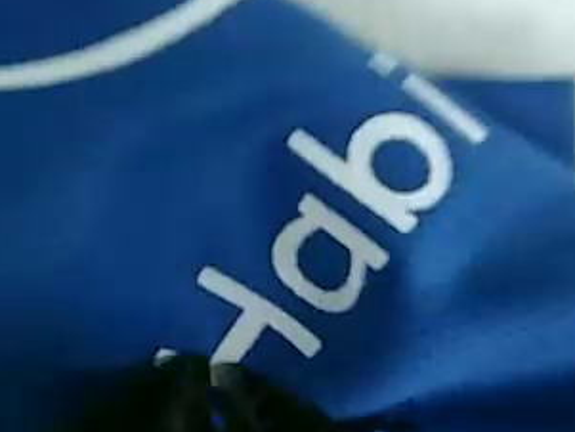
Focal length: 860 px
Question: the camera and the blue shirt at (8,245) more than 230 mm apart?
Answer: no

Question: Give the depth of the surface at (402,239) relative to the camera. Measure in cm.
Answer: approximately 12.5 cm

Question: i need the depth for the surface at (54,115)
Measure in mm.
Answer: approximately 122 mm

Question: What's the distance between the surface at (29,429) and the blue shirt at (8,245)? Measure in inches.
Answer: approximately 1.1 in

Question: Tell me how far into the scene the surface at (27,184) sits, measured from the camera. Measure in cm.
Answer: approximately 12.2 cm

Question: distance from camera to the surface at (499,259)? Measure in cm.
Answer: approximately 12.6 cm

